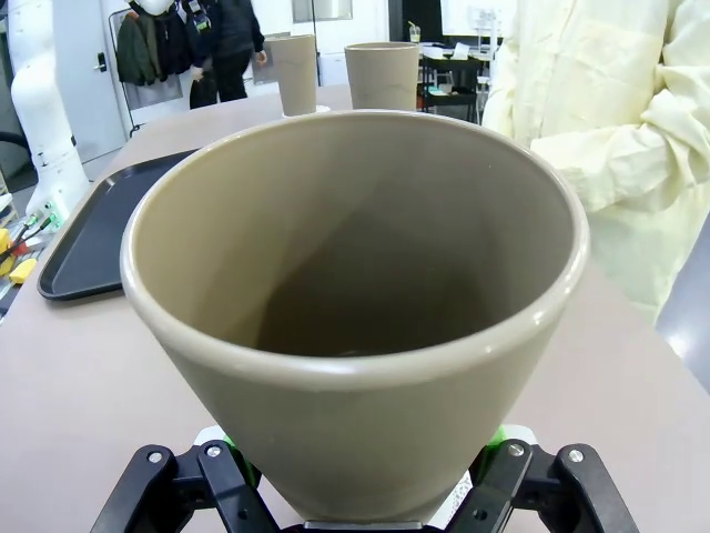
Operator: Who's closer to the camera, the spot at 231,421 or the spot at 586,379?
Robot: The spot at 231,421.
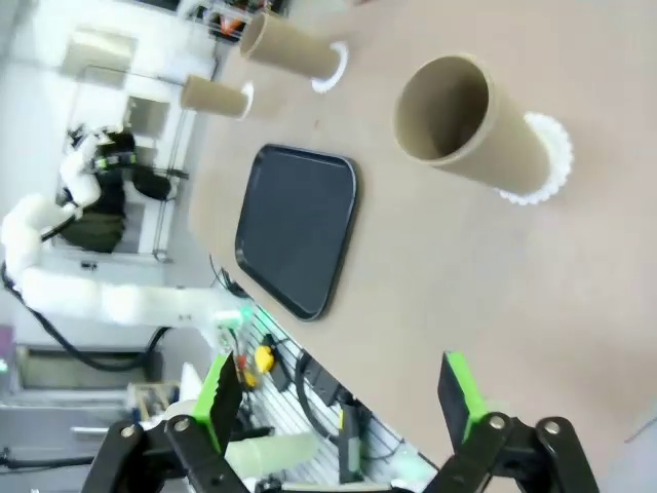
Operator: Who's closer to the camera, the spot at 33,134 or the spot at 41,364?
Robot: The spot at 33,134.
